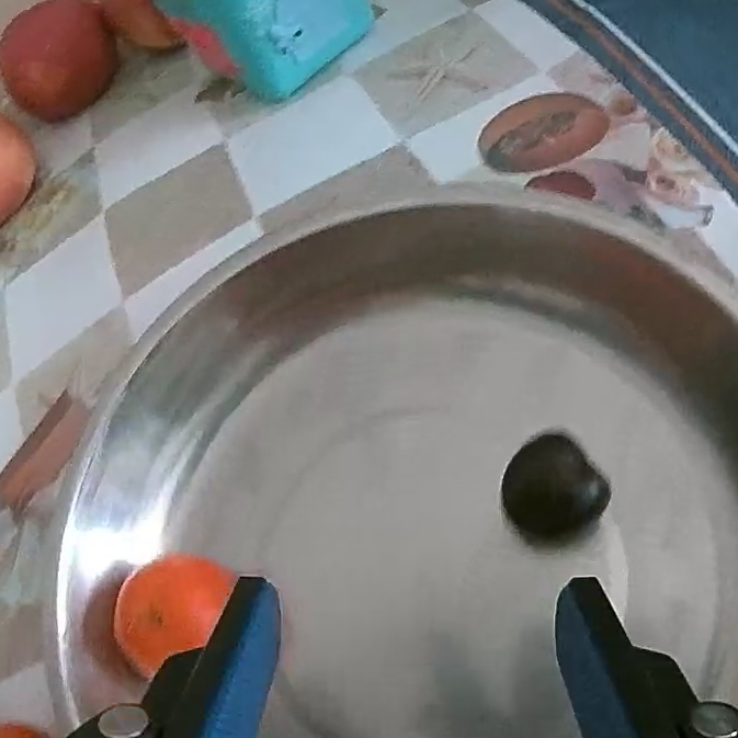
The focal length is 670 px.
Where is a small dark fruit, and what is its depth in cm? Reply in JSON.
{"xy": [553, 491], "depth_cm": 16.7}
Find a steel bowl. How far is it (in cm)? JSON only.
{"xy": [320, 422], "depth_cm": 21.4}
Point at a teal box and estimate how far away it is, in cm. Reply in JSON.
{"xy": [284, 1], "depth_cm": 23.4}
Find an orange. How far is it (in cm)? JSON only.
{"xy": [169, 605], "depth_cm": 17.3}
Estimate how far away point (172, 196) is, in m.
0.27
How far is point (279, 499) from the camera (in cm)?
20.9
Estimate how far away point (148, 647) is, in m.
0.17
